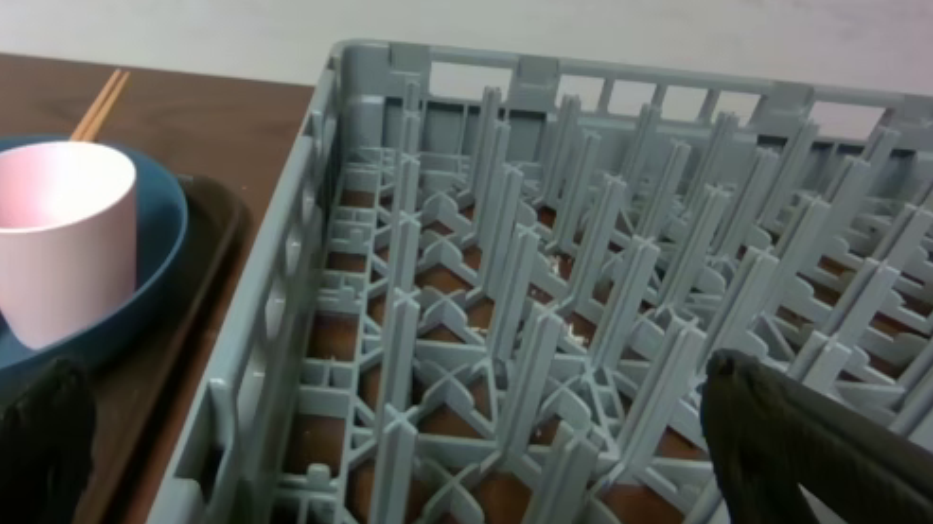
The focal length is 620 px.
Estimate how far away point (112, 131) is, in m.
0.509
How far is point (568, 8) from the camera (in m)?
0.565
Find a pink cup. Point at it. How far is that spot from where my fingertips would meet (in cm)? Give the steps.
Where the fingertips would meet: pixel (382, 407), depth ~ 9.5 cm
Pink cup: pixel (42, 203), depth ~ 30.6 cm
Forward = object depth - fingertip depth = 30.6 - 9.5 = 21.1 cm
Right of the fingertips ~ -17.1 cm
Down from the fingertips ~ -2.4 cm
Total distance = sqrt(forward**2 + right**2 + down**2) = sqrt(21.1**2 + (-17.1)**2 + (-2.4)**2) = 27.3 cm
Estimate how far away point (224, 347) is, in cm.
18.8
